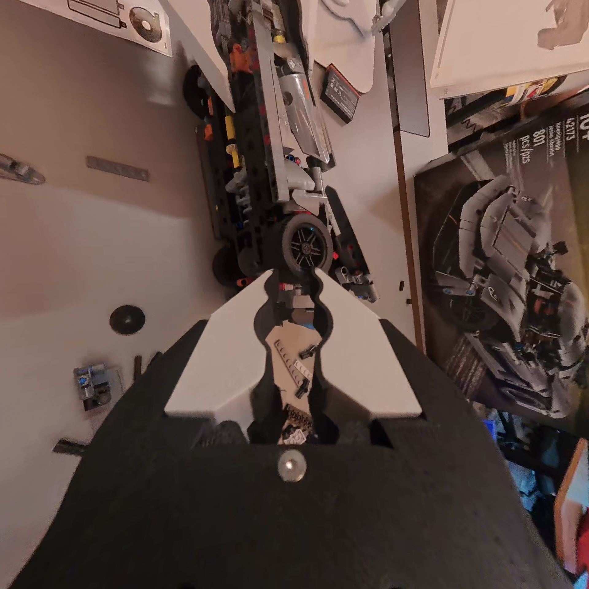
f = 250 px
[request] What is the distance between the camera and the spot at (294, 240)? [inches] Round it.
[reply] I'd estimate 6 in.
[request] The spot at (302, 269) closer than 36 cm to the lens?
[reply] Yes
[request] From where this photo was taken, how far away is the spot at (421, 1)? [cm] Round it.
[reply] The spot at (421, 1) sits about 44 cm away.
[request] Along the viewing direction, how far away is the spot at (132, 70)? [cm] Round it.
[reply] Maybe 21 cm.
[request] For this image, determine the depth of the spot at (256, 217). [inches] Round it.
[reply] 7 in from the camera.
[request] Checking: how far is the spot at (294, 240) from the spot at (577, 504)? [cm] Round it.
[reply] approx 262 cm
